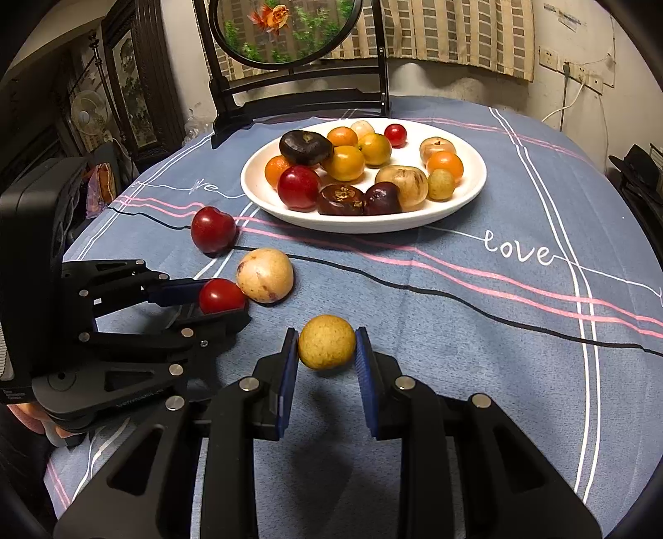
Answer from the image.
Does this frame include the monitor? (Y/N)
N
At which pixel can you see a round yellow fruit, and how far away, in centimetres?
(326,341), 10.9 cm
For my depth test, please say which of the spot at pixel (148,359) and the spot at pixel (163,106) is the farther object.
spot at pixel (163,106)
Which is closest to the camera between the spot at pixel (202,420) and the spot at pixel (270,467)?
spot at pixel (202,420)
